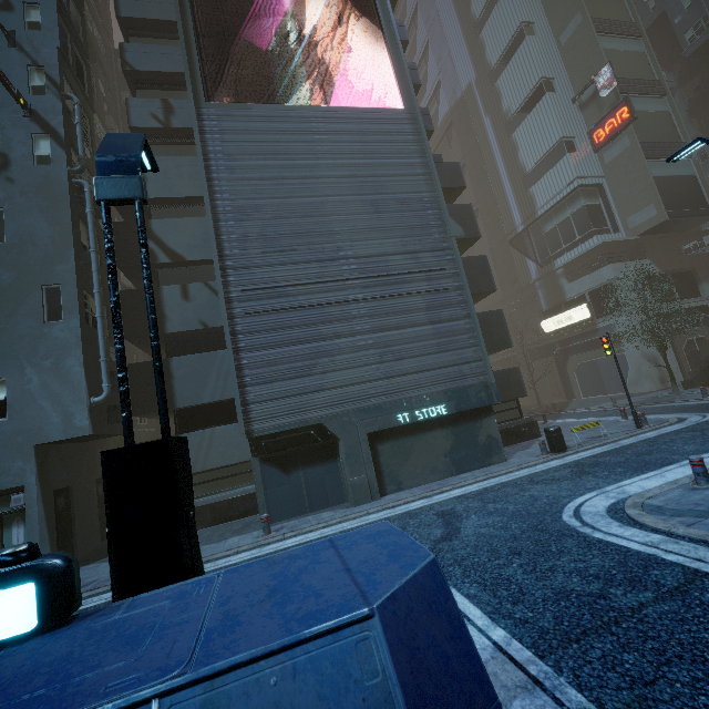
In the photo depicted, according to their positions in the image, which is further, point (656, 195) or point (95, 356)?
point (656, 195)

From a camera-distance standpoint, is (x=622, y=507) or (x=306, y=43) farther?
(x=306, y=43)

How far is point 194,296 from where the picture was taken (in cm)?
1459

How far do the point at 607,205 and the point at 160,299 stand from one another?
3431 centimetres

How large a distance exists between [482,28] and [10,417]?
50112mm

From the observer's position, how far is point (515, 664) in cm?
375

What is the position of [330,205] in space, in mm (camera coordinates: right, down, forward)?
(-910, -5694, 13547)

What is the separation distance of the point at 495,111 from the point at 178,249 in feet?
121

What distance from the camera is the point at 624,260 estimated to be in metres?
30.4

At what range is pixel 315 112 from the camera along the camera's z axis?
14.3 meters

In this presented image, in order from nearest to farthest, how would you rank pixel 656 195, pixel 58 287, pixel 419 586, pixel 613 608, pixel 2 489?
pixel 419 586, pixel 613 608, pixel 2 489, pixel 58 287, pixel 656 195

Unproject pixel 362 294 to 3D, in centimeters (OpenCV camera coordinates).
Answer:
(31, -223, 1307)

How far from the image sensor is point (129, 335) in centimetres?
1370

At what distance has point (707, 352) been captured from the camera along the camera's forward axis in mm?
28344

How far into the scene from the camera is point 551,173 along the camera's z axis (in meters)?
31.4

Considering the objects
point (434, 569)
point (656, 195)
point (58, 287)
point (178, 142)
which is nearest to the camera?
point (434, 569)

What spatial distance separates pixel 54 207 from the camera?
12641 millimetres

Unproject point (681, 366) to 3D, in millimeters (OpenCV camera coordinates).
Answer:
(25250, 897, 27344)

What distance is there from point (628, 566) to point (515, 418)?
12856mm

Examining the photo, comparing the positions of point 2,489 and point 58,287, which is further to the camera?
point 58,287

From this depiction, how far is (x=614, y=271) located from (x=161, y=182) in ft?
103

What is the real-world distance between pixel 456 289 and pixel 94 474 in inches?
648

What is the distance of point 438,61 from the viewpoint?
145 ft
